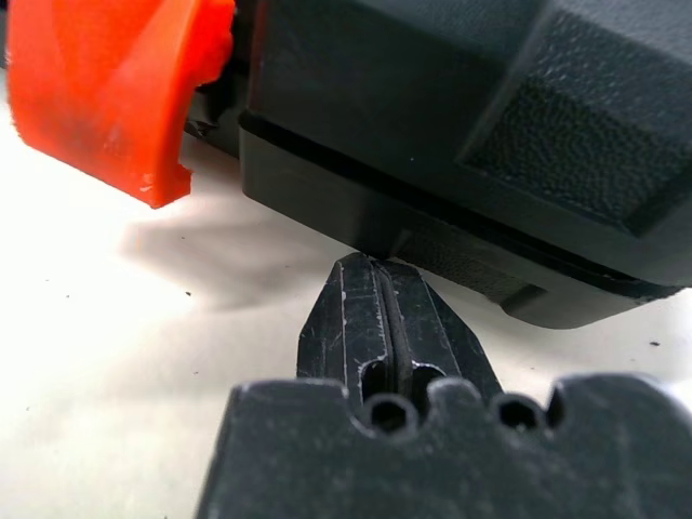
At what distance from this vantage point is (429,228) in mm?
73

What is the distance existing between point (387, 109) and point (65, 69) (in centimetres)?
4.7

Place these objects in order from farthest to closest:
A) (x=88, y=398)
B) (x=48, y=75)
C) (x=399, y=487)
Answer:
(x=88, y=398)
(x=48, y=75)
(x=399, y=487)

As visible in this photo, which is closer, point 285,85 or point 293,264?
point 285,85

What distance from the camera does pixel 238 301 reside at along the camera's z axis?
9.7 centimetres

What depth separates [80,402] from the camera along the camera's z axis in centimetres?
8.2

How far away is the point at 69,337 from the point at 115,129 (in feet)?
0.160

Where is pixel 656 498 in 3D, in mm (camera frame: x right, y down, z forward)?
(29, 22, 39)

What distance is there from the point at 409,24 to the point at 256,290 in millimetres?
65

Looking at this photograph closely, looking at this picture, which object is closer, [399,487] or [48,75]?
[399,487]

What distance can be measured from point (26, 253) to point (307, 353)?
7.2 cm

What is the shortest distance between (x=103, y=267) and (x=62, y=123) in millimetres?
40

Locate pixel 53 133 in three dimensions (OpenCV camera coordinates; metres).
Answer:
(-0.045, -0.019, 0.066)

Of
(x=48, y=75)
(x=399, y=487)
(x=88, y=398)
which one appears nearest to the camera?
(x=399, y=487)

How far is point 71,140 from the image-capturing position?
66 mm

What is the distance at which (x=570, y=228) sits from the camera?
6.4 cm

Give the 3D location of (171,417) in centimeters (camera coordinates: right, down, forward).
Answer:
(-3.4, 3.2, 8.4)

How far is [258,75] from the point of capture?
0.063 metres

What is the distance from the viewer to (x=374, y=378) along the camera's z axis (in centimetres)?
6.0

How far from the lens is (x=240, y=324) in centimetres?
9.4

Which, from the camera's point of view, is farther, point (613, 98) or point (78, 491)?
point (78, 491)

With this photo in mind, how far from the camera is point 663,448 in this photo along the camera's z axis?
4.3 cm

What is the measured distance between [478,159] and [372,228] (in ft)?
0.092
